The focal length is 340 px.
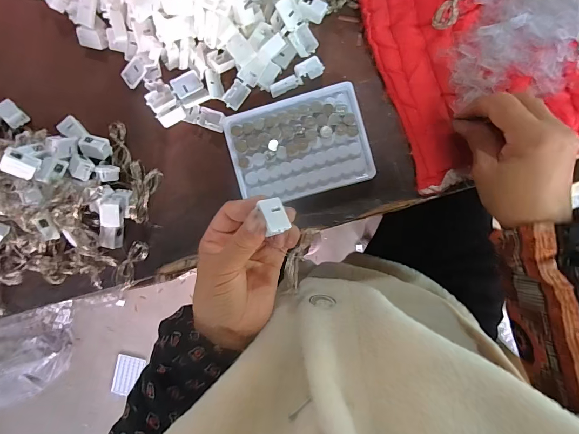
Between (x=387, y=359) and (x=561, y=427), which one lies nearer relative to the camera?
(x=561, y=427)

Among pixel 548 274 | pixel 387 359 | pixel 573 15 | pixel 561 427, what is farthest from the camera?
pixel 573 15

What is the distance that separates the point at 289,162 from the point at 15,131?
0.29 m

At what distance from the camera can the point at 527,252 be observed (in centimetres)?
26.2

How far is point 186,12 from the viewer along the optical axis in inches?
12.02

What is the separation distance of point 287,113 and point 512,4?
0.768ft

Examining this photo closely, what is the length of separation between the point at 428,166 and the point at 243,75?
0.20 m

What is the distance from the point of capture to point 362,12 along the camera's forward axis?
32.5cm

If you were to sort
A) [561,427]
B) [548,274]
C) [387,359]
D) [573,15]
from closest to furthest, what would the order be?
[561,427], [387,359], [548,274], [573,15]

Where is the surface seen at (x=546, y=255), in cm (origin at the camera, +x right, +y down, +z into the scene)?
(19.5, 2.9, 25.7)

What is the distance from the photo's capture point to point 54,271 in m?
0.35

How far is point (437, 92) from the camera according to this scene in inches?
12.88

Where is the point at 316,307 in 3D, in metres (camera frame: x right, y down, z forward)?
(0.024, 0.079, 0.294)

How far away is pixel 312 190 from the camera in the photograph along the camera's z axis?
1.090 ft

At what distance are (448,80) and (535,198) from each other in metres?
0.14

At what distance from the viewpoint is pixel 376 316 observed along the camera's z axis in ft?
0.89

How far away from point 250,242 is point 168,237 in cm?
14.6

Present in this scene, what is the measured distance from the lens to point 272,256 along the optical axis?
0.994 feet

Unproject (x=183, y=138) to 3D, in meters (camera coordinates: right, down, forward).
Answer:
(-0.110, -0.081, 0.351)

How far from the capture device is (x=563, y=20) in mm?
311

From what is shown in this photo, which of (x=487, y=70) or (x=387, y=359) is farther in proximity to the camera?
(x=487, y=70)

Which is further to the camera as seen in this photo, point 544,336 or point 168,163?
point 168,163

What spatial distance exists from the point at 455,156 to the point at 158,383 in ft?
1.11
